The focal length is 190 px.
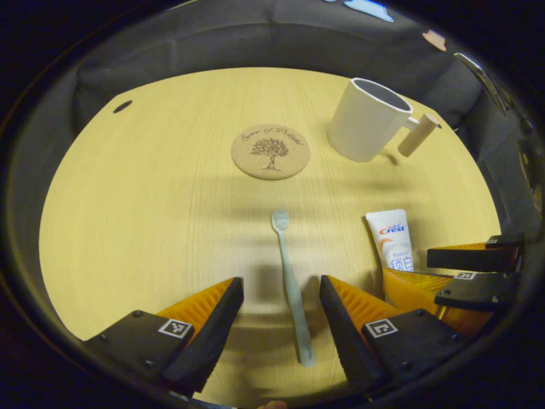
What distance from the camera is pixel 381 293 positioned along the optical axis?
0.147 meters

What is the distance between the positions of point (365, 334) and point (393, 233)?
0.450ft

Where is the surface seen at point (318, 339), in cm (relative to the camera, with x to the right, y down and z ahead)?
(4.4, 15.0, 12.7)

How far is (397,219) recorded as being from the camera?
167 mm

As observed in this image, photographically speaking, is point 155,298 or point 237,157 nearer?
point 155,298

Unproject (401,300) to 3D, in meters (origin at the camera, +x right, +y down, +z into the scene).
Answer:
(0.106, 0.090, 0.102)

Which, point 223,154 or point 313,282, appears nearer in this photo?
point 313,282

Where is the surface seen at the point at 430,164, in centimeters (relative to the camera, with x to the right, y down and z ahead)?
(30.2, -9.1, 24.1)

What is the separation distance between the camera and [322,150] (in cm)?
21.4

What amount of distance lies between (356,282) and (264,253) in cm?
10.0

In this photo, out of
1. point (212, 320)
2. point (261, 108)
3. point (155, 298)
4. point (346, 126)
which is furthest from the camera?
point (261, 108)

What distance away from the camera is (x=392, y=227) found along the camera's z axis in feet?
0.532

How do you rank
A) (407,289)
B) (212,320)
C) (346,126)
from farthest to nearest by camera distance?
(346,126)
(407,289)
(212,320)

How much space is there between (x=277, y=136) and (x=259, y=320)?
23.4 cm

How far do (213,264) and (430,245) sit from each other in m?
0.275

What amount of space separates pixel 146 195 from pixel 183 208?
57 millimetres

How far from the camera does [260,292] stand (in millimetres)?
147

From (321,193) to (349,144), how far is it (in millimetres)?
82

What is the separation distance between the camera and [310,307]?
0.142 meters

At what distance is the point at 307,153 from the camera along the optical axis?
206 mm

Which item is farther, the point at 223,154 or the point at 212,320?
the point at 223,154

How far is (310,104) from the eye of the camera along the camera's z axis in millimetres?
252

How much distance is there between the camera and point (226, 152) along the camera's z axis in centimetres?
20.2
